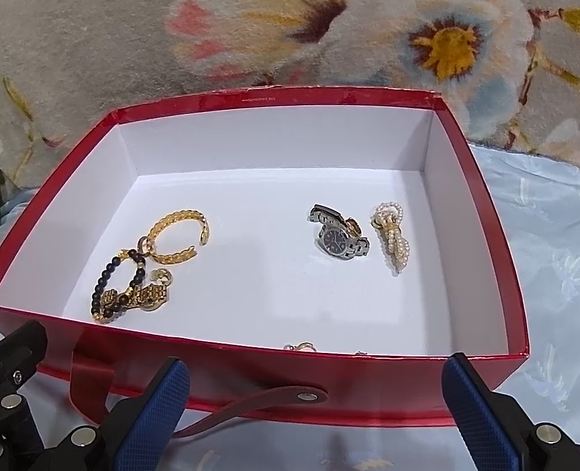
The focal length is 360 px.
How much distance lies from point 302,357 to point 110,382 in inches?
4.97

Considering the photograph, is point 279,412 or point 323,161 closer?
point 279,412

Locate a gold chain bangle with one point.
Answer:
[177,236]

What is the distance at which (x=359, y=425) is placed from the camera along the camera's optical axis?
7.53 inches

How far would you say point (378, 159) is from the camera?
13.40 inches

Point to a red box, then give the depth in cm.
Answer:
(257, 381), 15.7 cm

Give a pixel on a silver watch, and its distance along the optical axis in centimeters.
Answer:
(340, 239), 28.2 centimeters

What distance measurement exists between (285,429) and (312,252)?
0.14 m

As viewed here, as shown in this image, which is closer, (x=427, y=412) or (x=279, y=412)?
(x=427, y=412)

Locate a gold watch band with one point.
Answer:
[146,295]

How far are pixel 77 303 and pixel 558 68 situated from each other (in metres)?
0.51

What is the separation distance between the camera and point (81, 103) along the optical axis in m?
0.34

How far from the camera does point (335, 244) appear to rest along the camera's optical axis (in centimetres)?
28.2

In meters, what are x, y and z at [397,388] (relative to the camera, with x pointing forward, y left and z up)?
(0.147, -0.048, -0.069)

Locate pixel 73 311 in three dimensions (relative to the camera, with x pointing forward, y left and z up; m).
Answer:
(0.266, 0.188, -0.061)

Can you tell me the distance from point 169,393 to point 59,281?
244 mm

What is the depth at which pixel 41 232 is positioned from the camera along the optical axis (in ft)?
0.81

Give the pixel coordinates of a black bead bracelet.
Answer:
(106, 282)

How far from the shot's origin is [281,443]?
187 mm

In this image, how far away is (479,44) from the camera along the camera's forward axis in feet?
0.89

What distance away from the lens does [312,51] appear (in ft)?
1.00

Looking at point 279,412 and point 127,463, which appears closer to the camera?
point 127,463
